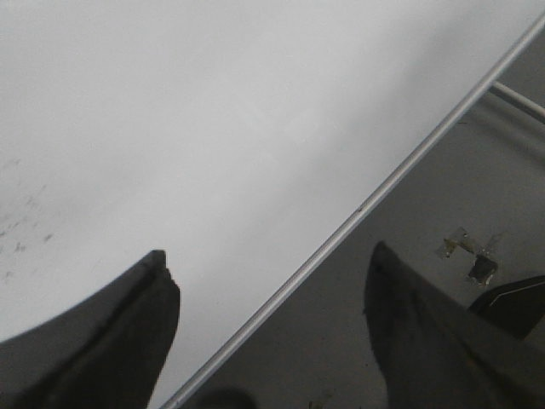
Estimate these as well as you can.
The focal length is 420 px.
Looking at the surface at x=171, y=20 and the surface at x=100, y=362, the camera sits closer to the surface at x=100, y=362.
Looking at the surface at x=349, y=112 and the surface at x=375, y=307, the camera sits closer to the surface at x=375, y=307.
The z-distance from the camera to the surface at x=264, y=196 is 15.6 inches.
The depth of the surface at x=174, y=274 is 14.9 inches.
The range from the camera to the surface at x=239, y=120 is 14.1 inches.
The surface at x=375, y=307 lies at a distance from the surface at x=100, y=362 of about 2.6 inches.
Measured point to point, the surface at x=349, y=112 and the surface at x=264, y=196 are 4.6 inches apart.
